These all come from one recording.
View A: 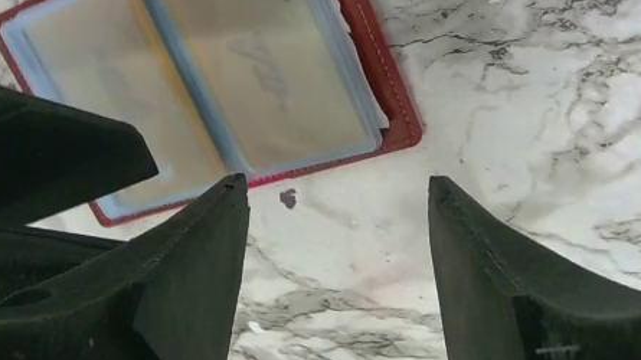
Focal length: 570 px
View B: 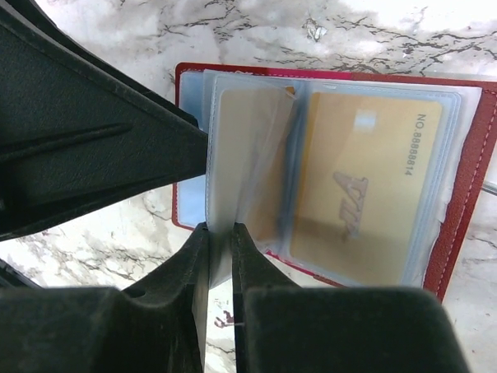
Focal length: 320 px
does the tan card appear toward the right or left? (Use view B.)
right
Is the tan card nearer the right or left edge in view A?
left
